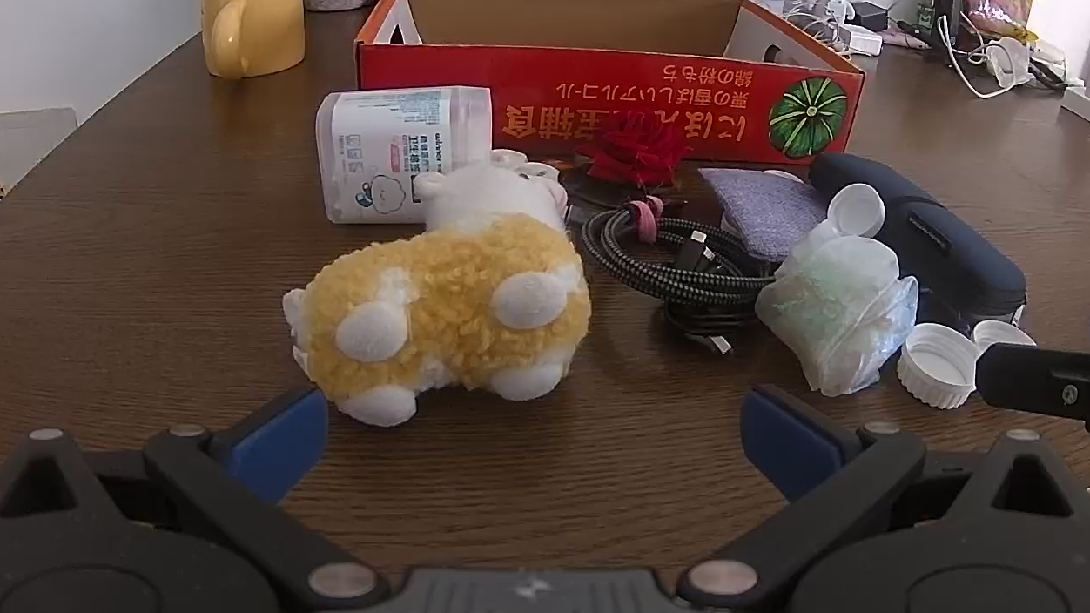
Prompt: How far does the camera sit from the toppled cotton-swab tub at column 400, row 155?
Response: ~29.7 centimetres

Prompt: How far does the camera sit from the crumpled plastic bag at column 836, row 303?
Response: ~21.9 centimetres

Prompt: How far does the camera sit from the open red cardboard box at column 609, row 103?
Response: ~38.2 centimetres

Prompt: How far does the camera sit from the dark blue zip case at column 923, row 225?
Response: ~27.1 centimetres

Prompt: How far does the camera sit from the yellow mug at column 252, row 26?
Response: ~49.2 centimetres

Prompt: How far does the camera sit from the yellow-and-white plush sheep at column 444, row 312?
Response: ~20.3 centimetres

